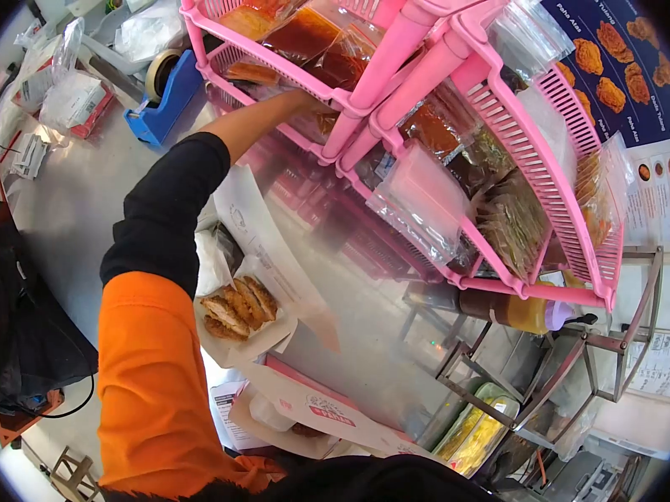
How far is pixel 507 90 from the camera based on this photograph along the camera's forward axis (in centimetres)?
10.6

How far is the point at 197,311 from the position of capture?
34.9 centimetres

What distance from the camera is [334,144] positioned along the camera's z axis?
0.305 m

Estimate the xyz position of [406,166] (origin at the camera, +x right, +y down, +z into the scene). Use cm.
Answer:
(6.6, -7.7, 22.0)

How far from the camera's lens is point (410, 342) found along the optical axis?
1491 millimetres

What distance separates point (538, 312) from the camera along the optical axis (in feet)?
0.919

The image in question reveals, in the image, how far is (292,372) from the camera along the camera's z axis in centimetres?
35.5

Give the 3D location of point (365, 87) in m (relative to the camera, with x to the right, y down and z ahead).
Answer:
(0.026, -0.139, 0.185)

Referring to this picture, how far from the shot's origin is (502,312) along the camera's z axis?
1.142 ft

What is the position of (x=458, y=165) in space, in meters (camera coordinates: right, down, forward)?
(0.159, -0.110, 0.289)

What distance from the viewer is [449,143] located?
0.906ft

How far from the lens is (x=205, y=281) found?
31.2 cm
